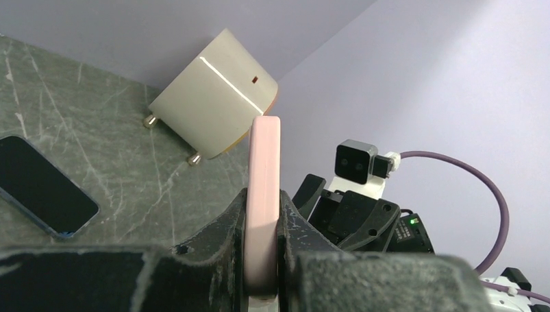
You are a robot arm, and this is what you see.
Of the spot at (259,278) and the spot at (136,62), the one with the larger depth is the spot at (136,62).
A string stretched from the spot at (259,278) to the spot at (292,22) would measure 79.1 centimeters.
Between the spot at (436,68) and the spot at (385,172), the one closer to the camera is the spot at (385,172).
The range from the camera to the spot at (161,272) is 4.0 centimeters.
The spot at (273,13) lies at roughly 72.6 centimeters from the camera.
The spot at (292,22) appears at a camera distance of 78.4 centimeters.
